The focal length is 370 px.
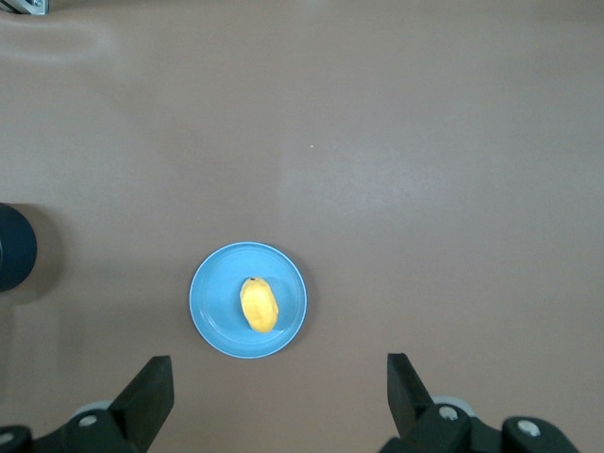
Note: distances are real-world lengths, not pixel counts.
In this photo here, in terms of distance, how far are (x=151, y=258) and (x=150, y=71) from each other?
0.321 metres

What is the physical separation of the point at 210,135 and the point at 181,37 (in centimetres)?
17.5

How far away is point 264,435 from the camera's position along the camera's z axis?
63.7 centimetres

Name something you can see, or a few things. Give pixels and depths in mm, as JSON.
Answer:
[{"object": "potato", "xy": [260, 304], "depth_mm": 571}, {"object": "plate", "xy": [215, 302], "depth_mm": 627}]

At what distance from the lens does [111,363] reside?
636 millimetres

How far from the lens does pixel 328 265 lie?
0.628m

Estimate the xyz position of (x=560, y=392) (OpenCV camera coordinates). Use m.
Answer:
(0.444, 0.285, 0.628)

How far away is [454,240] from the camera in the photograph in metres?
0.624

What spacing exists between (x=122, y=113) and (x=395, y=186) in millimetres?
486

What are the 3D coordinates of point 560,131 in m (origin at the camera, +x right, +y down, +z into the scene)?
(0.436, -0.164, 0.616)

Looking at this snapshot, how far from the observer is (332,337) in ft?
2.069

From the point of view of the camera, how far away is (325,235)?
24.64 inches

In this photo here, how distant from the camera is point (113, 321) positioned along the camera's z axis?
0.635 metres

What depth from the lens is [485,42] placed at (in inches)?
24.13

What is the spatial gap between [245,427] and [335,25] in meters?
0.712
